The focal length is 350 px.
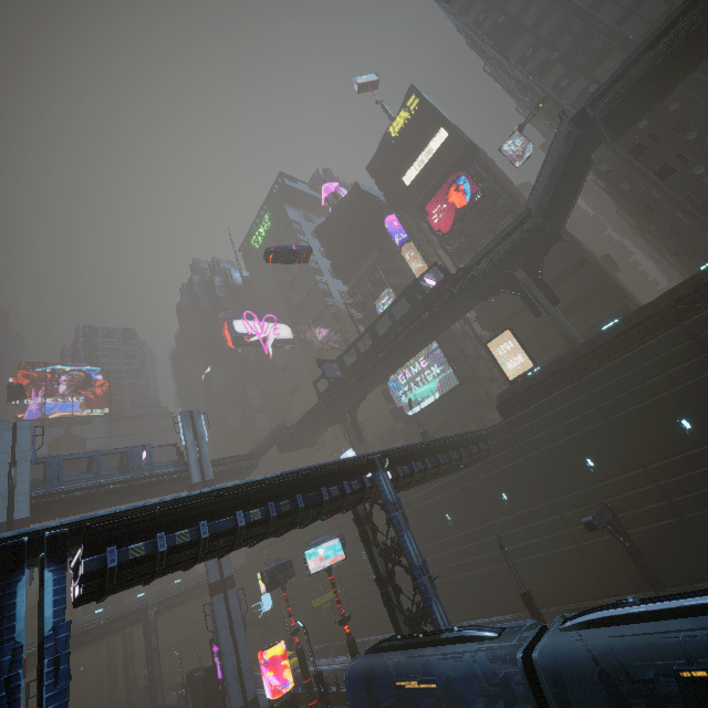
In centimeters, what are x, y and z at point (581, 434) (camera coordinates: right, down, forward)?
(1486, 524, 2314)

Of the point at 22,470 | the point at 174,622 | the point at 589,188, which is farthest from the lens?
the point at 174,622

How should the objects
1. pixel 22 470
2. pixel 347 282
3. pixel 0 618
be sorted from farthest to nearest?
pixel 347 282 > pixel 22 470 > pixel 0 618

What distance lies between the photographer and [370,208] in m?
55.0

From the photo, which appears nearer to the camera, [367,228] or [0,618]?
[0,618]

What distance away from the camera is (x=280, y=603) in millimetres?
47875

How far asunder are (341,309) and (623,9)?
5072 cm

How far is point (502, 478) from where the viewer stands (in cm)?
2675

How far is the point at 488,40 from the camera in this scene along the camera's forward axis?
3881 centimetres

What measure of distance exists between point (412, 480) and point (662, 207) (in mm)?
31001

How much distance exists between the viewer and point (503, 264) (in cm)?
2988

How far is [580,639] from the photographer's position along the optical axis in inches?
734

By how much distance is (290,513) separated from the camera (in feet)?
48.6

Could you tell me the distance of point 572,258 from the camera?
3372 cm

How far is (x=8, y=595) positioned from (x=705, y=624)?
1676 centimetres

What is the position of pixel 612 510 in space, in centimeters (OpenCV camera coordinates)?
(1585, 960, 2172)

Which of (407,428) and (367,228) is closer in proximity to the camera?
(407,428)

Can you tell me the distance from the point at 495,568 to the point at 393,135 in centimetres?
5320

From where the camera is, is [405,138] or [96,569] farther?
[405,138]

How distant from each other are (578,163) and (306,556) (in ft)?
112

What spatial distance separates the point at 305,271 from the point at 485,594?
203 ft

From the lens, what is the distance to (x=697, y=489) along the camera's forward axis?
19.2 meters

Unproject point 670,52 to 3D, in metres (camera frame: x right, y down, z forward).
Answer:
(19.42, -18.47, 21.69)
